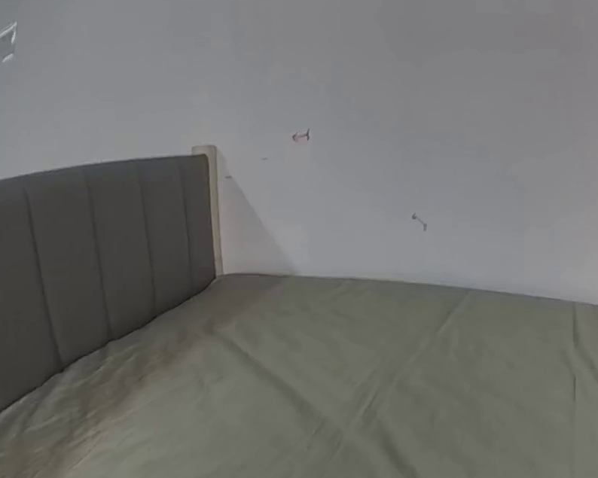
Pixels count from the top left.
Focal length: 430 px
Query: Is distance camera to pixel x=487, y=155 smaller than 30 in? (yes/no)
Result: No.
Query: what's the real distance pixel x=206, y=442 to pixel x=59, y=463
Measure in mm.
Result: 195 mm.
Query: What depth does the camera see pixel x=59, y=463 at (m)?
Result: 0.434 m.
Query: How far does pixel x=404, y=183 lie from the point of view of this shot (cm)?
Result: 110.4 cm.
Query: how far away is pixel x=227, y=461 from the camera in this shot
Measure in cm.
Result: 42.8 cm.
